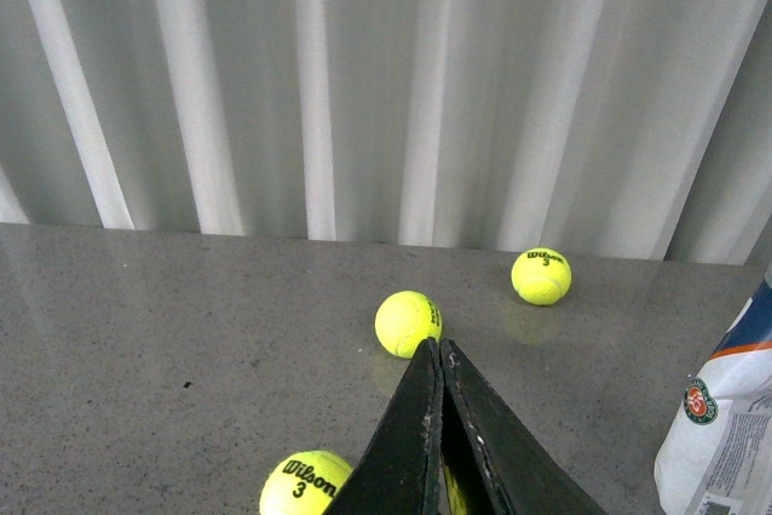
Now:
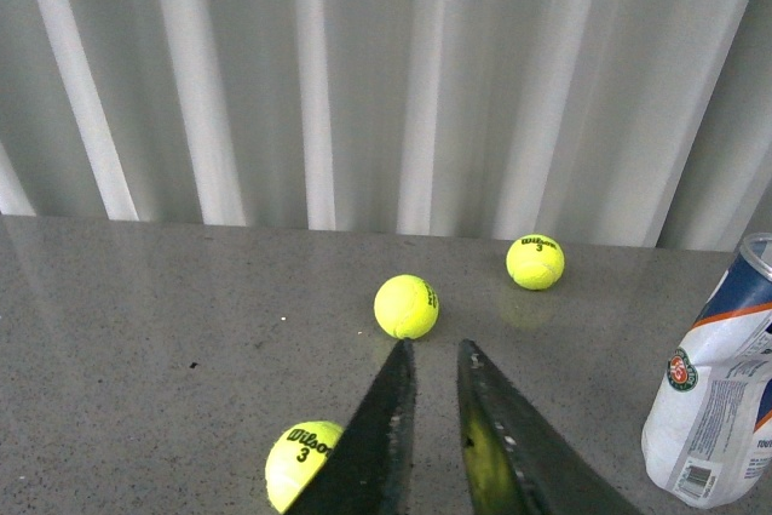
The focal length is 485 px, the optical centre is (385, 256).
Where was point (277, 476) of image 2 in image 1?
[272, 511]
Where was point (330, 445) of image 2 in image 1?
[328, 479]
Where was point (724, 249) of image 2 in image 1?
[734, 262]
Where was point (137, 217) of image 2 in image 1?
[132, 226]
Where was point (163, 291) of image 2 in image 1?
[158, 304]
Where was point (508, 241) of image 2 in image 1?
[513, 253]
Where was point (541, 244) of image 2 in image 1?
[548, 258]
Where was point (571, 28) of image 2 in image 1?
[580, 36]
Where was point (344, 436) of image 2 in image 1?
on the gripper
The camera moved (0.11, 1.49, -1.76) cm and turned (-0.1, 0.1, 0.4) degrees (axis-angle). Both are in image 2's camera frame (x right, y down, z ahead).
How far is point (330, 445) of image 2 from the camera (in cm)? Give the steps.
In image 1: (328, 479)
Lens distortion: small
Without the rotation = (328, 479) rotated by (0.1, -0.1, -0.4) degrees = (329, 478)
Parallax in y = 478 − 445 = 33 px
Pixels from centre = 478 − 256 = 222 px
Depth = (focal length × move down − pixels from centre × move ahead) / parallax = (485 × 1.49 − 222 × (-1.76)) / 33 = (722.65 − (-390.72)) / 33 = 1113.37 / 33 = 33.7 cm
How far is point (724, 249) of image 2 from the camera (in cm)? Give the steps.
In image 1: (734, 262)
Lens distortion: small
Without the rotation = (734, 262) rotated by (0.1, -0.1, -0.4) degrees = (733, 259)
Parallax in y = 259 − 249 = 10 px
Pixels from centre = 259 − 256 = 3 px
Depth = (focal length × move down − pixels from centre × move ahead) / parallax = (485 × 1.49 − 3 × (-1.76)) / 10 = (722.65 − (-5.28)) / 10 = 727.93 / 10 = 72.8 cm
